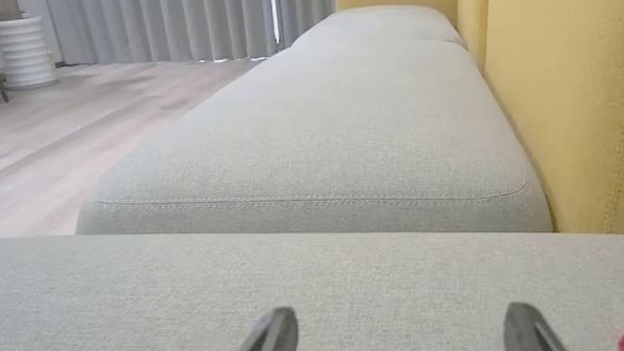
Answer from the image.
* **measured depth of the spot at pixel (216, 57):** 4.00 meters
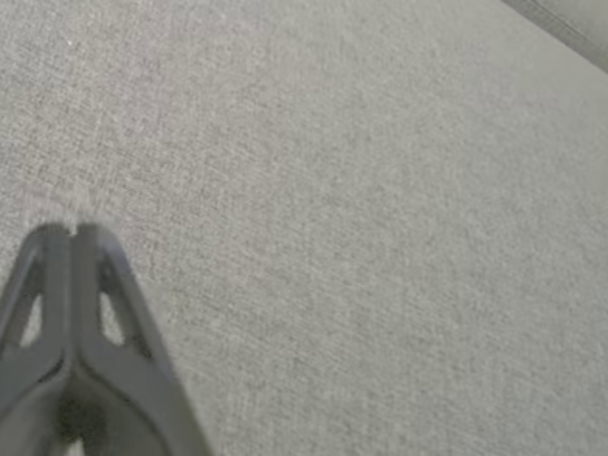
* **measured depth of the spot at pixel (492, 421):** 0.23 meters
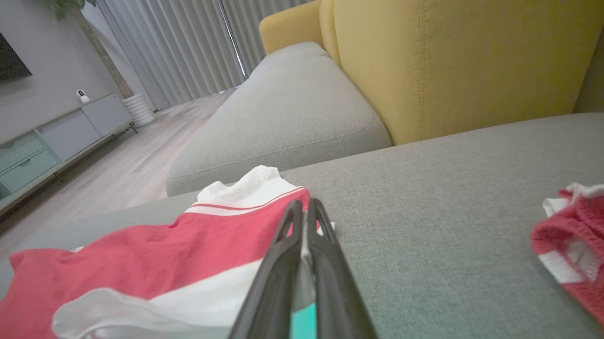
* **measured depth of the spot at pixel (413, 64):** 0.38 meters
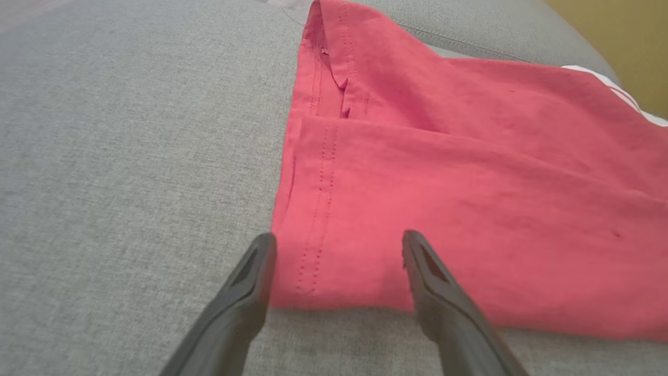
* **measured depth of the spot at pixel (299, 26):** 0.30 meters
